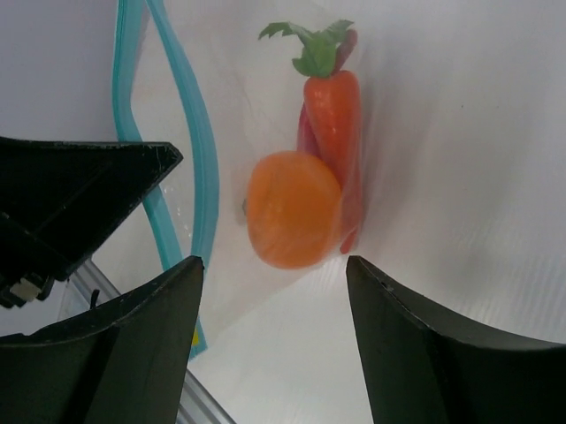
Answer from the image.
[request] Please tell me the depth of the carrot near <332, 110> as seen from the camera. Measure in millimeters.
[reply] Approx. 248 millimeters
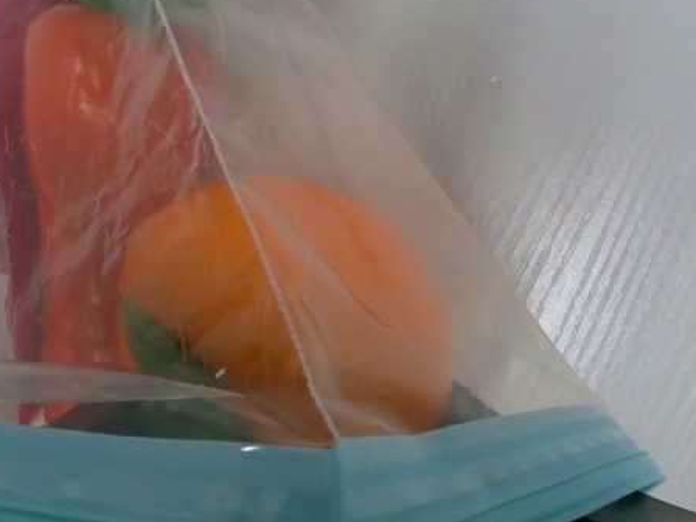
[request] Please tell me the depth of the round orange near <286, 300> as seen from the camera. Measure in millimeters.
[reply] Approx. 113 millimeters
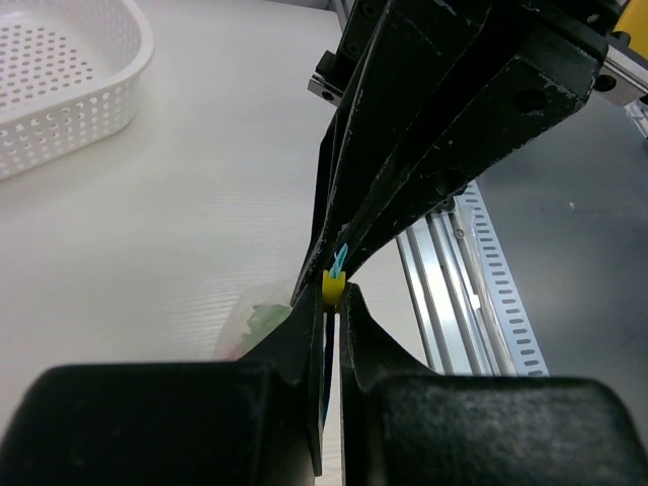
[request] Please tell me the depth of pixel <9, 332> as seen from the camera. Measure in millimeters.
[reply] Approx. 293 millimeters
